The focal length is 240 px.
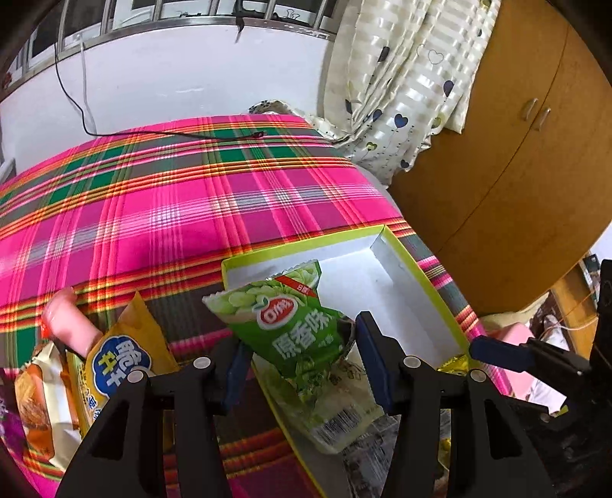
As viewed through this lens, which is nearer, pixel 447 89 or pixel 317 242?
pixel 317 242

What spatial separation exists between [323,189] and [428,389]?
0.854ft

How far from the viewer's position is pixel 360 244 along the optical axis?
21.3 cm

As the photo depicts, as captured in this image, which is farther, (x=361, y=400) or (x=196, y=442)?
(x=361, y=400)

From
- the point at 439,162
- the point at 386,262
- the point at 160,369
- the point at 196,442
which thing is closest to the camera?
the point at 196,442

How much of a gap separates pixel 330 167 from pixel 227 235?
195 mm

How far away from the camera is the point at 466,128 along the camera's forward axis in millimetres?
600

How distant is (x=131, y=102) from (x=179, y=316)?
592 mm

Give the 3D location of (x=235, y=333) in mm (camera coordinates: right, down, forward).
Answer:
(-27, 29, 85)

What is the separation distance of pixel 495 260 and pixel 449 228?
0.23m

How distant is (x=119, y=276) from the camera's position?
0.492 ft

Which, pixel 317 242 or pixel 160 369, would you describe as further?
pixel 317 242

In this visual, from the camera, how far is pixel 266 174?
0.908 ft

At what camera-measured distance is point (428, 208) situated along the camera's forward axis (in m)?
0.85

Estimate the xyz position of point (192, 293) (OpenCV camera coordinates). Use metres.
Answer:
(-0.084, 0.027, 0.163)

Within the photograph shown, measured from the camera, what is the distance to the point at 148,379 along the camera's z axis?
0.06m

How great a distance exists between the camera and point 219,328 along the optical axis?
15.3 centimetres

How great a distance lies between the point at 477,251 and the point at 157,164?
0.95m

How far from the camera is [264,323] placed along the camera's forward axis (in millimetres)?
87

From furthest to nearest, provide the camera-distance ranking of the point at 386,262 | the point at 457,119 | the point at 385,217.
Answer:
the point at 457,119 → the point at 385,217 → the point at 386,262

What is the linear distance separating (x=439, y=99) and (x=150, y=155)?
818mm

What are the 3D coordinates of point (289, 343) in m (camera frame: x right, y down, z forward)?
(-0.006, 0.035, 0.090)

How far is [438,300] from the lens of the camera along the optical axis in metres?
0.17
